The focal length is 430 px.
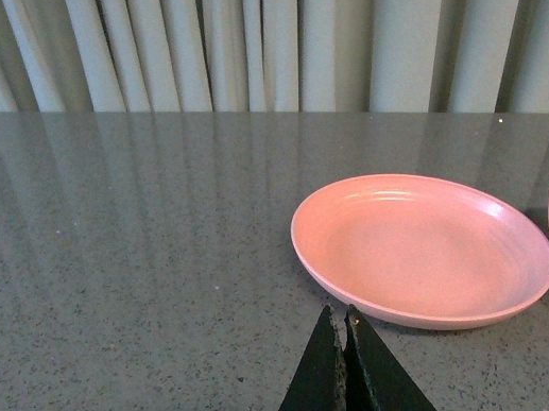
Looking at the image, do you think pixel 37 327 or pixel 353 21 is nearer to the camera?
pixel 37 327

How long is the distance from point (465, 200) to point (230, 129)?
1.173 feet

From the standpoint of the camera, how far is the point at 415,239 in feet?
1.157

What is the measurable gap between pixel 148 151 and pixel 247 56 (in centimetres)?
22.2

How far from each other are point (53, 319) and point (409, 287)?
0.813ft

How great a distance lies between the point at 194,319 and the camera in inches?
11.22

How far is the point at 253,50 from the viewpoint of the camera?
0.643m

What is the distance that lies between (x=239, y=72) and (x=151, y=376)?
524mm

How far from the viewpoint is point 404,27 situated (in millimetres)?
622

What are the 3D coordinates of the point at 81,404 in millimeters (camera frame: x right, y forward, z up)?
(-105, 230, -108)

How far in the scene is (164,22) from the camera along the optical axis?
0.632 metres

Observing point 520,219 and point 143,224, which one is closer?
point 520,219

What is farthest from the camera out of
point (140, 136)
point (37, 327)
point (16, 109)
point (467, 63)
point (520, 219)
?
point (16, 109)

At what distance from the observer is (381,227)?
36.8cm

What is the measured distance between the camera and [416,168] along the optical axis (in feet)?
1.640

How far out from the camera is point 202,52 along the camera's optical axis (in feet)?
2.151

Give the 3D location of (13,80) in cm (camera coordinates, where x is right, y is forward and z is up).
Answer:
(-42.1, 70.6, 20.2)

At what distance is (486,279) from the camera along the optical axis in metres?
0.305

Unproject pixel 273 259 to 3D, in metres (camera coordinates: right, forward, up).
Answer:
(-0.001, 0.341, -0.044)

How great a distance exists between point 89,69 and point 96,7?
90 mm

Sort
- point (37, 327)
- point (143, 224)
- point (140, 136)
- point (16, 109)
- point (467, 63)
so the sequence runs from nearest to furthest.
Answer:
point (37, 327)
point (143, 224)
point (140, 136)
point (467, 63)
point (16, 109)

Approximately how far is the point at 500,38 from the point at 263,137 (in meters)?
0.384

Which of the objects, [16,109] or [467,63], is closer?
[467,63]
